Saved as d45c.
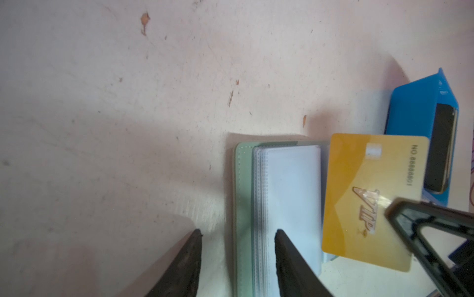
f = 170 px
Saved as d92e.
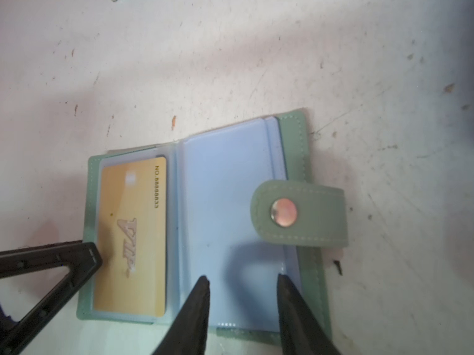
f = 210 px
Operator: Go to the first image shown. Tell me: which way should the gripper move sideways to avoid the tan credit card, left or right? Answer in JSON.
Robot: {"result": "left"}
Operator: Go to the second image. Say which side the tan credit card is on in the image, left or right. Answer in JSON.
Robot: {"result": "left"}
